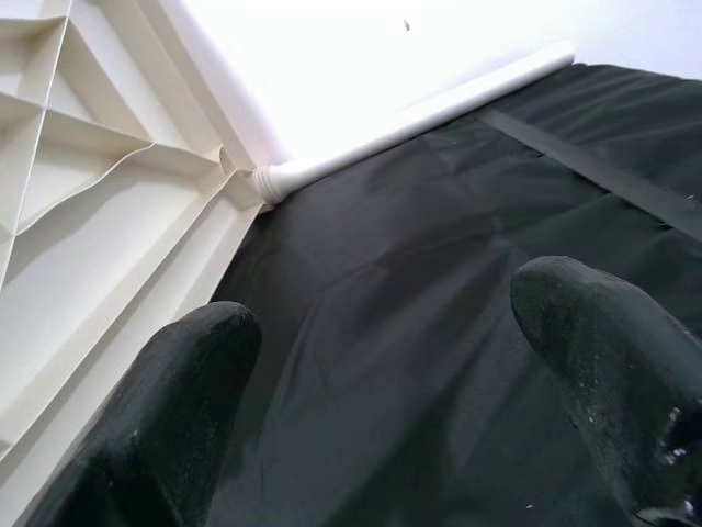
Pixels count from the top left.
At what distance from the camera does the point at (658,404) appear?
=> approximately 6.0 cm
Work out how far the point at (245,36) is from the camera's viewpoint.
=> approximately 55.5 cm
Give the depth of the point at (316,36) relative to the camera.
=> approximately 56.2 cm
